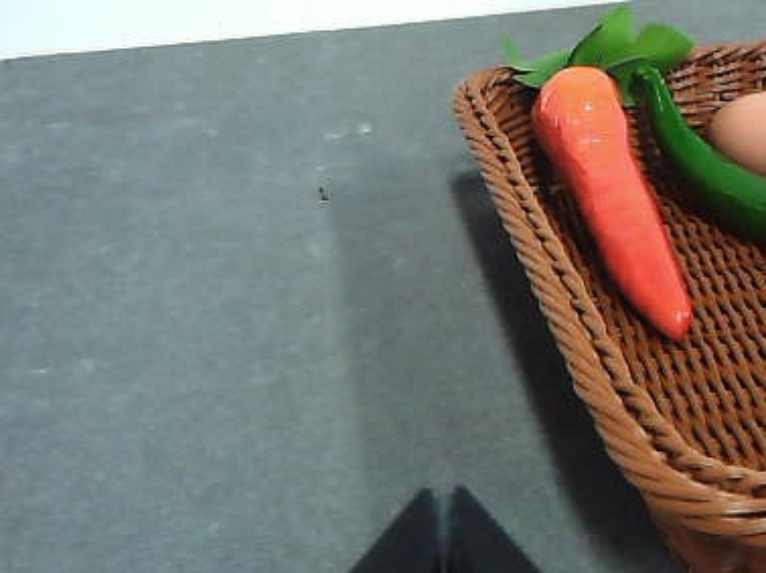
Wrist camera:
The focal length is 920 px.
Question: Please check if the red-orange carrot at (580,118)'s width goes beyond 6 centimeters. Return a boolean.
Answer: false

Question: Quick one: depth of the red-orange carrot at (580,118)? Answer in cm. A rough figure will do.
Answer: about 39 centimeters

